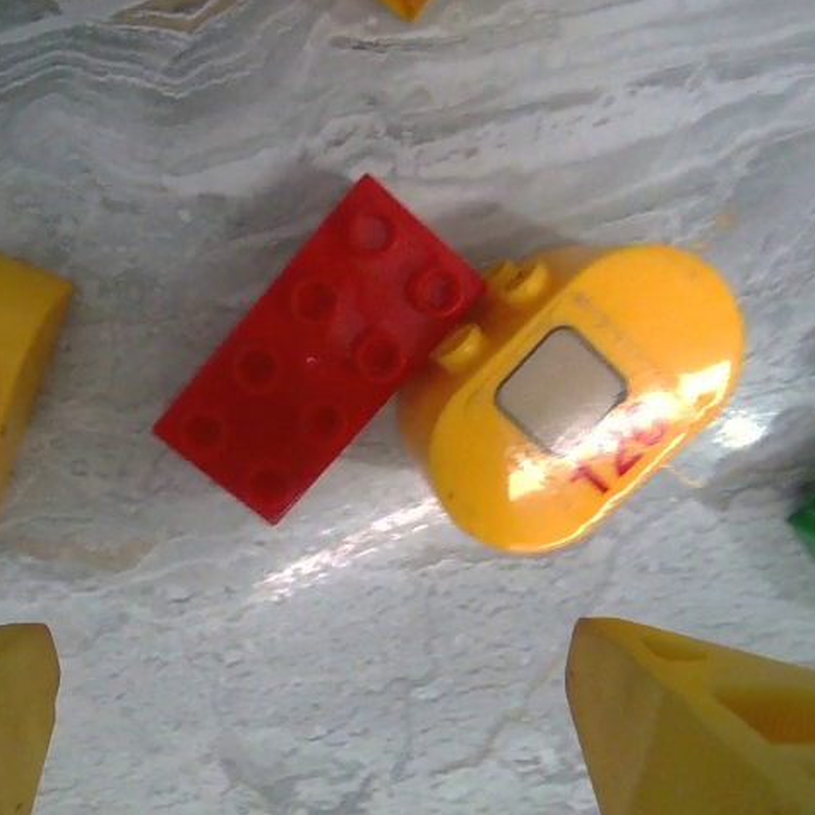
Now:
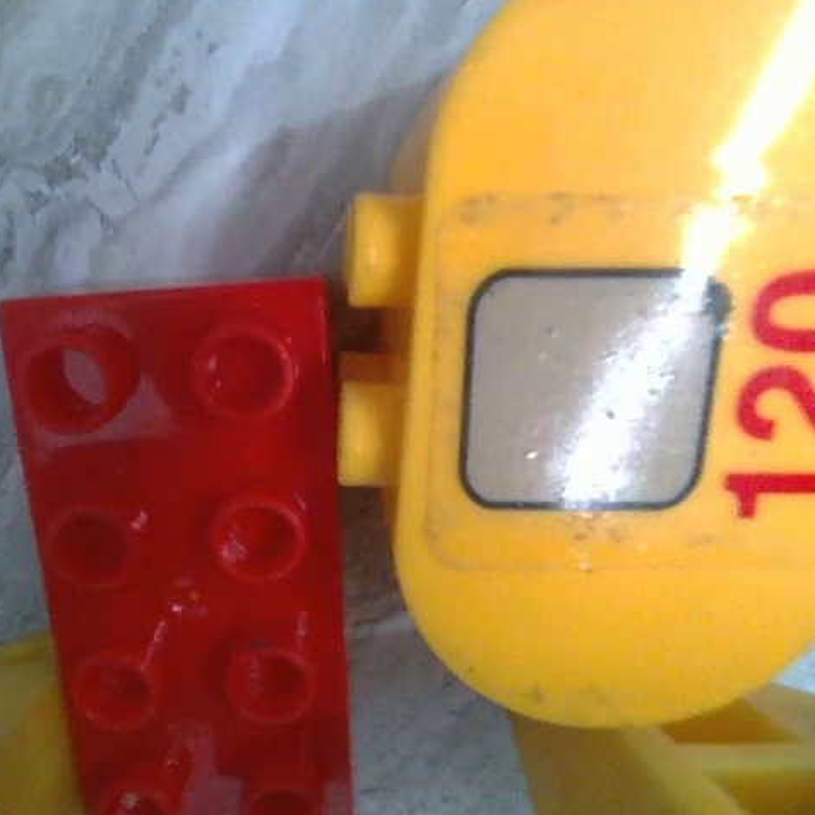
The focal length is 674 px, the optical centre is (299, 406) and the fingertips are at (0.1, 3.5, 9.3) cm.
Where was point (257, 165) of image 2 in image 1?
[475, 208]
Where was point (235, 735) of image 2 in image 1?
[285, 429]
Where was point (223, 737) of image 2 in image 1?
[280, 426]
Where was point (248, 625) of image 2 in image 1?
[336, 392]
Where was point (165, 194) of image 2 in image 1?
[428, 183]
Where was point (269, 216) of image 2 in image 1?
[461, 233]
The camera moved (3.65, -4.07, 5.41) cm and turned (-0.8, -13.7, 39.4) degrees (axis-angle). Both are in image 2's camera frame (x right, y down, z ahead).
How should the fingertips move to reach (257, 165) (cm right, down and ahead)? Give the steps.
Match in image 1: (475, 208)
Lens distortion: small
Corrected for the turn = (475, 208) rotated by (0.8, 13.7, -39.4) degrees = (461, 58)
Parallax in x = 461 - 257 = 204 px
Pixels from centre = 461 - 299 = 162 px
Depth = (focal length * move right - pixels from centre * move ahead) / parallax = (674 * 3.65 - 162 * 5.41) / 204 = (2460.1 - 876.42) / 204 = 1583.68 / 204 = 7.8 cm
Right of the camera = (x - centre x) * depth / focal length = (257 - 299) * 7.8 / 674 = -0.5 cm
Down from the camera = (y - centre y) * depth / focal length = (165 - 406) * 7.8 / 674 = -2.8 cm
From the fingertips = (right, down, depth) - fingertips = (-0.5, -2.8, 7.8) - (0.1, 3.5, 9.3) = (-0.6, -6.3, -1.5) cm
Between the fingers? no
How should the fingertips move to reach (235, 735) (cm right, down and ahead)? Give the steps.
Match in image 1: (285, 429)
Lens distortion: small
Corrected for the turn = (285, 429) rotated by (0.8, 13.7, -39.4) degrees = (451, 370)
Parallax in y = 370 - 735 = -365 px
Pixels from centre = 370 - 406 = -36 px
Depth = (focal length * move down - pixels from centre * move ahead) / parallax = (674 * (-4.07) - (-36) * 5.41) / (-365) = (-2743.18 - (-194.76)) / (-365) = -2548.42 / (-365) = 7.0 cm
Right of the camera = (x - centre x) * depth / focal length = (235 - 299) * 7.0 / 674 = -0.7 cm
Down from the camera = (y - centre y) * depth / focal length = (735 - 406) * 7.0 / 674 = 3.4 cm
From the fingertips = (right, down, depth) - fingertips = (-0.7, 3.4, 7.0) - (0.1, 3.5, 9.3) = (-0.8, -0.1, -2.3) cm
Between the fingers? maybe
